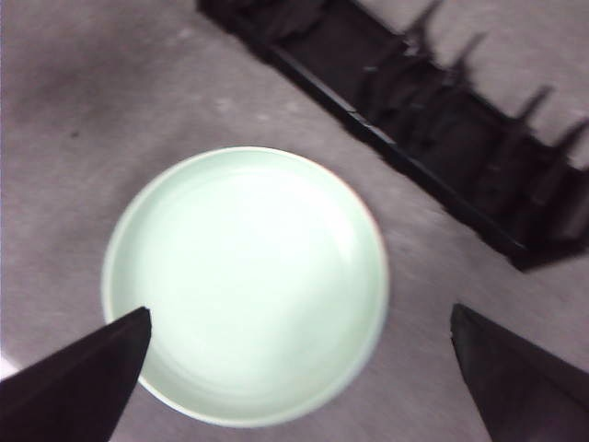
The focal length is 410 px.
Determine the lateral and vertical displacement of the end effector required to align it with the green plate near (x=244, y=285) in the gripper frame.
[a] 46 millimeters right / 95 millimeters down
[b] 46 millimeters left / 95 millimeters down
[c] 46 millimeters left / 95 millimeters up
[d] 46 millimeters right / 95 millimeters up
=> [b] 46 millimeters left / 95 millimeters down
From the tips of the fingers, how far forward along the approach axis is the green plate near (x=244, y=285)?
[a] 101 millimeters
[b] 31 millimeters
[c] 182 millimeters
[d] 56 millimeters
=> [c] 182 millimeters
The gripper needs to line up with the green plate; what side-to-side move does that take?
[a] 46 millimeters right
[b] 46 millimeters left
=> [b] 46 millimeters left
